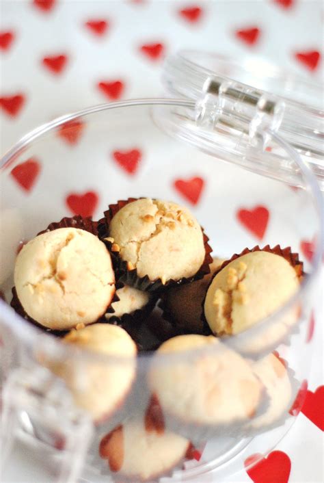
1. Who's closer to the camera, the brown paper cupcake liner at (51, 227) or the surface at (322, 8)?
The brown paper cupcake liner at (51, 227), I think.
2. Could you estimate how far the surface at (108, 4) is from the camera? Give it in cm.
Depth: 39.2 centimetres.
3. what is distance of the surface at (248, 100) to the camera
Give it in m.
0.307 metres or so.
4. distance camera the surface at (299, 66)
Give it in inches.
About 15.1 inches.
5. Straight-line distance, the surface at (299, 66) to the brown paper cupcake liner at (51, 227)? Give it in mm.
About 136 millimetres, straight-line.
